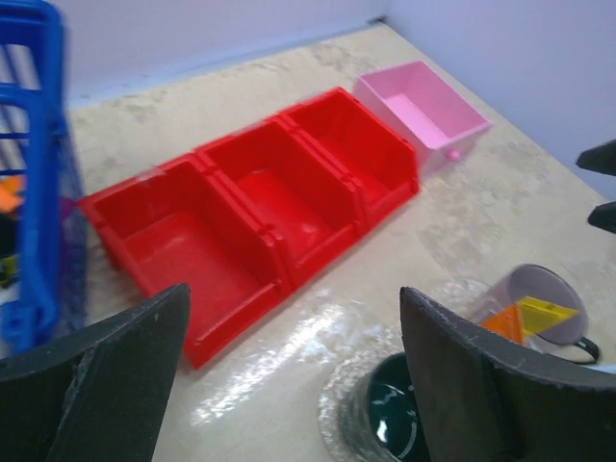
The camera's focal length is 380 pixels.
Question: How far is the surface at 296,254 to the surface at 499,242? Answer in mm. No need to be exact. Tell me briefly.
Answer: Roughly 304 mm.

Question: What distance is the surface at 142,382 from the camera at? Answer in mm. No need to be exact. Tell me briefly.
Answer: Maybe 106 mm.

Question: More than 500 mm between the camera and the surface at 57,126? Return a boolean.
Answer: false

